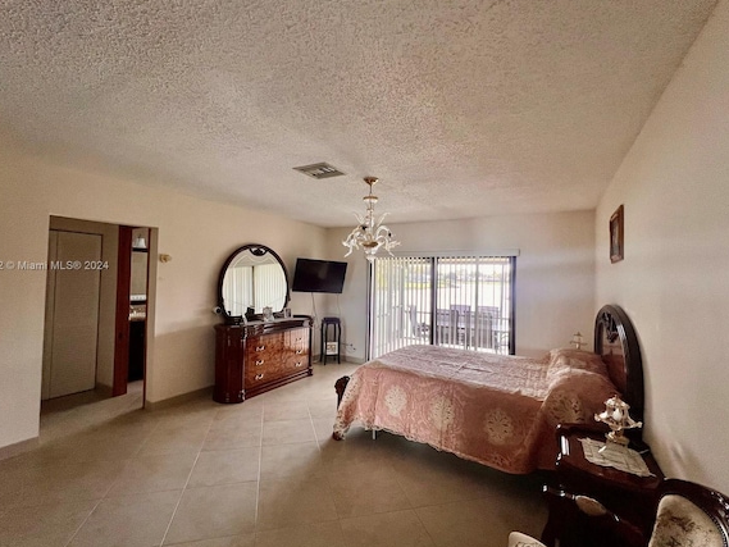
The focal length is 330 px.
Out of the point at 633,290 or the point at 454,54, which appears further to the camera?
the point at 633,290

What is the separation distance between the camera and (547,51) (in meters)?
1.33

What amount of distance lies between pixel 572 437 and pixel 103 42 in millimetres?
2924

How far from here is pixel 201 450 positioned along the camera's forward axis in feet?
9.32

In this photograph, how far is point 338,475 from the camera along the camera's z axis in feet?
8.43

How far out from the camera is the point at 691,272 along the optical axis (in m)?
1.31

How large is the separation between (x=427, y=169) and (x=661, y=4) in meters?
1.75

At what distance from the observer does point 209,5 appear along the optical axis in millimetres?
1095

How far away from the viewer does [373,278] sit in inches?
228

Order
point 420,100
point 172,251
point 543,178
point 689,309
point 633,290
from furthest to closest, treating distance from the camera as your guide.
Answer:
point 172,251
point 543,178
point 633,290
point 420,100
point 689,309

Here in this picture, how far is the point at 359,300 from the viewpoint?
593 cm

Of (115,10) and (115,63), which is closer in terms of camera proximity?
(115,10)

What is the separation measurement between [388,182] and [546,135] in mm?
1400

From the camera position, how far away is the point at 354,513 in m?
2.17

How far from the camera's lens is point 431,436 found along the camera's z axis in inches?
108

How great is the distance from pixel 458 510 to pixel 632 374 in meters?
1.39

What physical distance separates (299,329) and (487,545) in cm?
350

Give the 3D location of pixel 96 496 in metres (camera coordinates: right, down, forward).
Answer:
(-1.82, 1.50, 2.20)

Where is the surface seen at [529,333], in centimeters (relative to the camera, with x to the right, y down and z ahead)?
(224, 81, 456)

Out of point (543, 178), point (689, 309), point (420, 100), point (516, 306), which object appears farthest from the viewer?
point (516, 306)

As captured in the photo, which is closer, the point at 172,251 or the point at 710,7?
the point at 710,7

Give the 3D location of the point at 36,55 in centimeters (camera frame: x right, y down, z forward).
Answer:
(-141, -94, 135)

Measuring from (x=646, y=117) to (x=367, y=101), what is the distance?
5.05 feet
